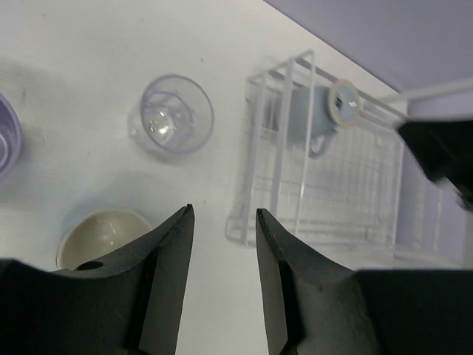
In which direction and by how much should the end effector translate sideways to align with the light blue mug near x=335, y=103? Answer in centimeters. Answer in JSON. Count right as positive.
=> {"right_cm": 13.6}
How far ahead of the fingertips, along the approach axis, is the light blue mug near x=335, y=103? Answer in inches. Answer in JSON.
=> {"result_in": 9.5}
